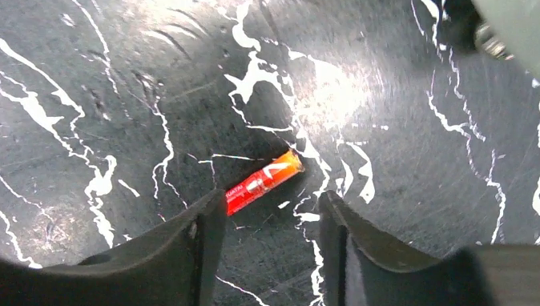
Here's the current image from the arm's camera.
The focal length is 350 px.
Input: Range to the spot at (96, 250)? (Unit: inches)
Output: 6.9 in.
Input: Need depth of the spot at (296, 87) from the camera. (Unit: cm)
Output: 15.8 cm.
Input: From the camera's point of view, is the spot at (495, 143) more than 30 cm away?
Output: No.
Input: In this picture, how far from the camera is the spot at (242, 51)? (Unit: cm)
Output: 15.1 cm.
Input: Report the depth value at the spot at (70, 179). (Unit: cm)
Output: 16.1 cm.
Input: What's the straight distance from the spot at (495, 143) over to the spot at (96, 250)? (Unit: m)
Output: 0.214 m.
